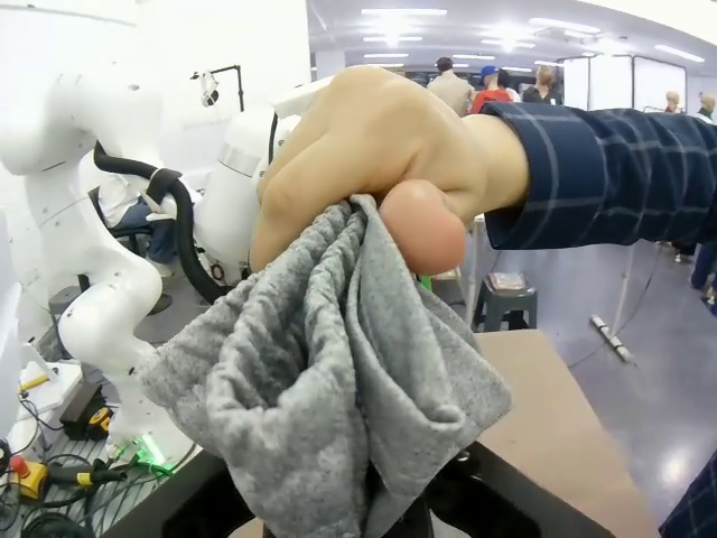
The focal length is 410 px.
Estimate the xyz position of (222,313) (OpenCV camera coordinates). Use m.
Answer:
(-0.033, 0.007, 0.094)

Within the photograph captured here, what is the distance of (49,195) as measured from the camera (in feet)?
1.653

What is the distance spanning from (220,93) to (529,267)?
2627 mm

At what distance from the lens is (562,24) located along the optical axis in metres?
4.091

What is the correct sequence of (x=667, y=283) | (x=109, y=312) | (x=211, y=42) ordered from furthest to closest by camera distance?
1. (x=211, y=42)
2. (x=667, y=283)
3. (x=109, y=312)

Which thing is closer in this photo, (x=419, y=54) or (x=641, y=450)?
(x=641, y=450)

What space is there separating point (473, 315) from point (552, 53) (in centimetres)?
546.7

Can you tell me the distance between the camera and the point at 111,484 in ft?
2.081

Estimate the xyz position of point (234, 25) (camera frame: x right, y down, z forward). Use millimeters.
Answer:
(-1194, -2484, 3246)

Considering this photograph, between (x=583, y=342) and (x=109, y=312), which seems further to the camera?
(x=583, y=342)

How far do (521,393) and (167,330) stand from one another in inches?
97.65

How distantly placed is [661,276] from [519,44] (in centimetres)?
441.3

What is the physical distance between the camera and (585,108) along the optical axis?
4.788 m

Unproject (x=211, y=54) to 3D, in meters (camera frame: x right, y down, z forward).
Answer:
(-1.447, -2.246, 3.378)

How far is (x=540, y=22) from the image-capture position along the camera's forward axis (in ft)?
13.827

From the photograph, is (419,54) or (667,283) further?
(419,54)

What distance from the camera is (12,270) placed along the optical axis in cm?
86.4

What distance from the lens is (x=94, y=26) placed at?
8.271 feet

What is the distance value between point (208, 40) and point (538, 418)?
414.0 centimetres

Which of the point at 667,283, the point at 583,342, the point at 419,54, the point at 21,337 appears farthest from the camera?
the point at 419,54

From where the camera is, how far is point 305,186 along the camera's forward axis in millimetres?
131

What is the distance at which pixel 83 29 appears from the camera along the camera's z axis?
7.786ft

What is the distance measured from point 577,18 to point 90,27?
17.256ft
